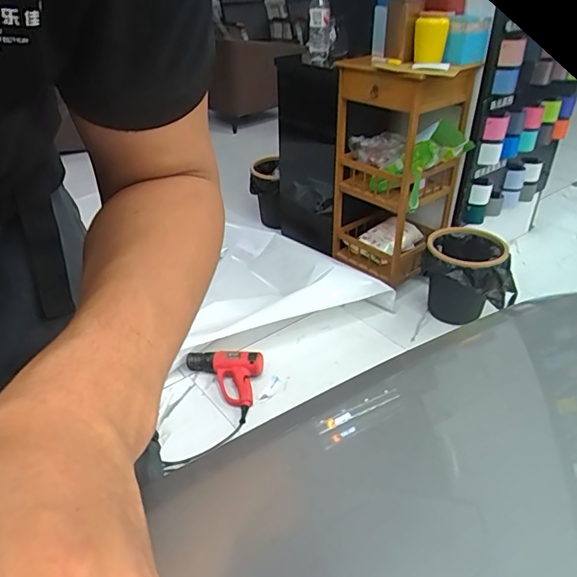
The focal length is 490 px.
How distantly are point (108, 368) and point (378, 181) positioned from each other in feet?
5.005

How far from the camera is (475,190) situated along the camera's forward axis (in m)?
1.697

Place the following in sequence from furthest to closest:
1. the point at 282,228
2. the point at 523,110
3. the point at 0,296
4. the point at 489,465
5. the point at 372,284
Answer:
1. the point at 282,228
2. the point at 372,284
3. the point at 523,110
4. the point at 489,465
5. the point at 0,296

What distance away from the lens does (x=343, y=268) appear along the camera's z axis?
1.873 metres

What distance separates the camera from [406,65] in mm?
1394

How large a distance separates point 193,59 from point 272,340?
4.846 ft

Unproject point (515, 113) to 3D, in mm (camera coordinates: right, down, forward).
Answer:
(695, -537, 1510)

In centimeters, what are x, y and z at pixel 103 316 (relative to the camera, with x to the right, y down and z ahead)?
(-8.1, 1.2, 21.5)

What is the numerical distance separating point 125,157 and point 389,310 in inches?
61.59

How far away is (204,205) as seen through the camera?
1.087 ft

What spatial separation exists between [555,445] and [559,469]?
5.2cm

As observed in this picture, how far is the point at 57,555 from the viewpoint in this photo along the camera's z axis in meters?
0.108

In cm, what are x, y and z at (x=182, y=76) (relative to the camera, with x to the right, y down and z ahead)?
(-6.2, -12.5, 29.0)

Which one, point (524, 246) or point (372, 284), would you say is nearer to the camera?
point (372, 284)

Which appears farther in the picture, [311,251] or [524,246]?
[524,246]

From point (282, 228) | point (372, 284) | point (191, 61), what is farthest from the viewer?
point (282, 228)

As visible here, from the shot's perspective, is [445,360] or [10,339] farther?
[445,360]

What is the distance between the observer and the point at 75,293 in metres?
0.506

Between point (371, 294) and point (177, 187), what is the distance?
1562mm

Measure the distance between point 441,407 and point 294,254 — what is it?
0.878 m

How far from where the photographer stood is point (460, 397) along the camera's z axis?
1326 millimetres

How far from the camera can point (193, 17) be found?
10.84 inches

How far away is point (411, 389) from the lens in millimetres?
1543
